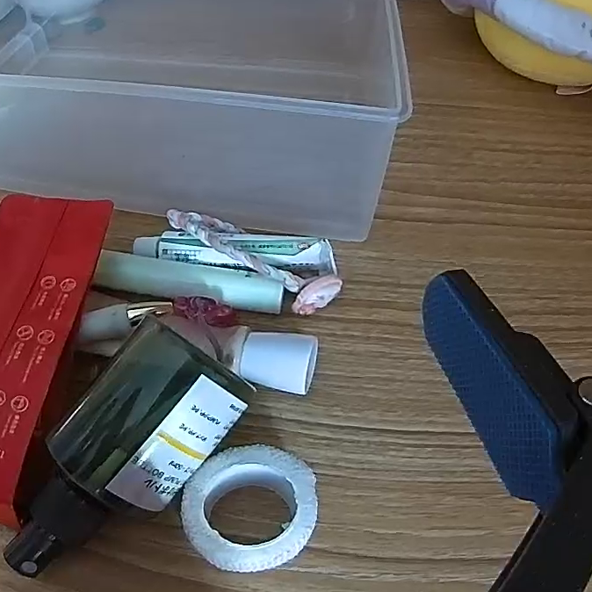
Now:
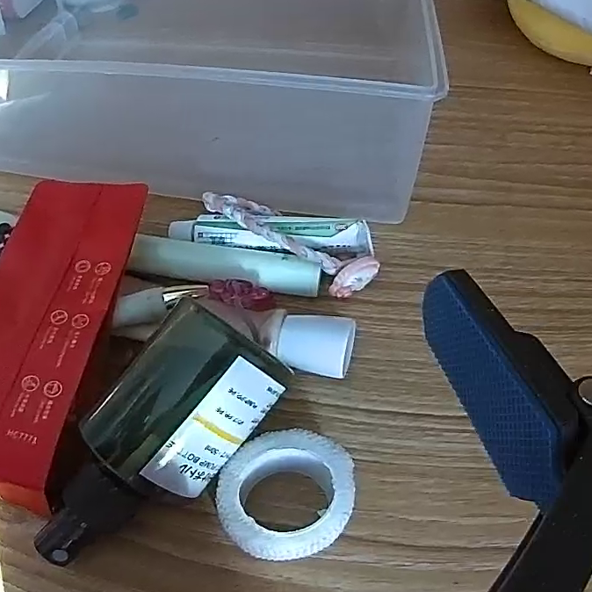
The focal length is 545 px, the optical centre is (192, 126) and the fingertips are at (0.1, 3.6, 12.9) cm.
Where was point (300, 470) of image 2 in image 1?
[263, 484]
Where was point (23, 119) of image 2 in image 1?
out of view
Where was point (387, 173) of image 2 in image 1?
[350, 192]
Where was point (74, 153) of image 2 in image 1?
[40, 167]
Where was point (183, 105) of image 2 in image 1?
[149, 123]
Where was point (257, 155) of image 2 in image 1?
[222, 172]
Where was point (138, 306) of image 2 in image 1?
[103, 322]
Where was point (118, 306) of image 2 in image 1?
[83, 322]
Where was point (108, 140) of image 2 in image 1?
[74, 155]
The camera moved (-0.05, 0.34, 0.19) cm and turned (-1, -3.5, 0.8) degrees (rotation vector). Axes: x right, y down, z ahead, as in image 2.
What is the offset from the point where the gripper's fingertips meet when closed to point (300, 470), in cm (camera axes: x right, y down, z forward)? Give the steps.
Same point in image 1: (263, 484)
Lens distortion: too large to triangulate
Depth ≈ 14.3 cm
Right of the camera ≈ 3.3 cm
Down from the camera ≈ 10.7 cm
From the fingertips = (right, down, depth) − fingertips = (3.3, 10.7, 14.3) − (0.1, 3.6, 12.9) = (3.2, 7.1, 1.4) cm
Is that point where the fingertips would close? no
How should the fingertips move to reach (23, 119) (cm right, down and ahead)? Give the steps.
Same point in image 1: out of view, so can't triangulate
Depth ≈ 24.8 cm
Right of the camera ≈ -8.0 cm
Down from the camera ≈ -0.3 cm
From the fingertips = (right, down, depth) − fingertips = (-8.0, -0.3, 24.8) − (0.1, 3.6, 12.9) = (-8.1, -3.9, 11.9) cm
Is that point where the fingertips would close? no
